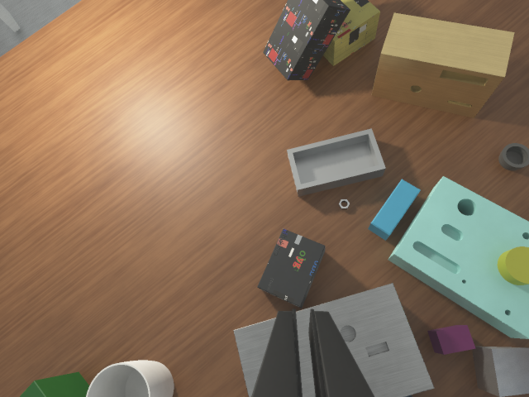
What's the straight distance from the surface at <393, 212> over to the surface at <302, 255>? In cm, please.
~12.6 cm.
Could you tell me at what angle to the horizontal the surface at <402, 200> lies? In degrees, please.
~0 degrees.
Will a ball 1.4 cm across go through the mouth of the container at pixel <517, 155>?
Yes.
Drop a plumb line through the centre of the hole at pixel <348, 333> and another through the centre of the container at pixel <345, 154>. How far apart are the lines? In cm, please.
~22.2 cm.
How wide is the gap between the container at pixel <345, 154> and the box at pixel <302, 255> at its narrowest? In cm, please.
~5.8 cm.
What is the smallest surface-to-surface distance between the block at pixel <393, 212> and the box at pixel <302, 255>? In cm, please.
~6.4 cm.
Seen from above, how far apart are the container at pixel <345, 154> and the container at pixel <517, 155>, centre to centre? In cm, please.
~23.3 cm.
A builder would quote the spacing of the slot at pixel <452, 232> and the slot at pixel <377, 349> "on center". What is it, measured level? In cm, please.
~16.2 cm.
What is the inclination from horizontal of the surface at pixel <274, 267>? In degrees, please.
~0 degrees.
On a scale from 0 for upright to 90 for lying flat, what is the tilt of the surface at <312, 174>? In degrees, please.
~90 degrees.
